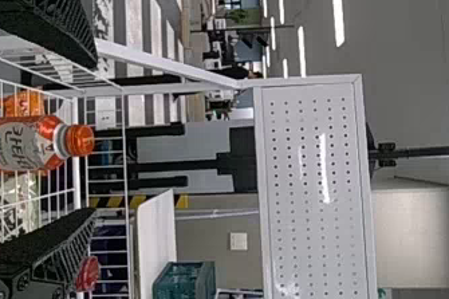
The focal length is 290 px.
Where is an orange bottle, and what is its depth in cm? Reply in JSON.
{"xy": [18, 142], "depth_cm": 31.7}
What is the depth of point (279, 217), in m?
0.510
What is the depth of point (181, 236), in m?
2.196
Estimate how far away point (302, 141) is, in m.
0.511
